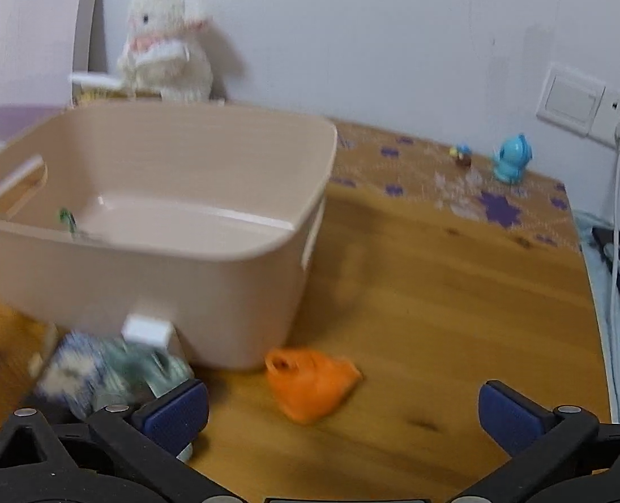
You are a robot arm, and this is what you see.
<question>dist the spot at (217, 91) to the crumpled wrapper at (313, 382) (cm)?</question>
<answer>They're about 60.7 cm apart.</answer>
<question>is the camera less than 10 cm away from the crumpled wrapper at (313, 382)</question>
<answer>nope</answer>
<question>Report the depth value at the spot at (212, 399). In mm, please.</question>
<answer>279 mm, roughly.</answer>
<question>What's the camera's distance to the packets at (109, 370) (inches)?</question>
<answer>It's 9.7 in away.</answer>
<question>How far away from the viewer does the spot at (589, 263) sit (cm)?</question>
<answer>It's about 50.6 cm away.</answer>
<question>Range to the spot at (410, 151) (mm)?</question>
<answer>Approximately 596 mm.</answer>
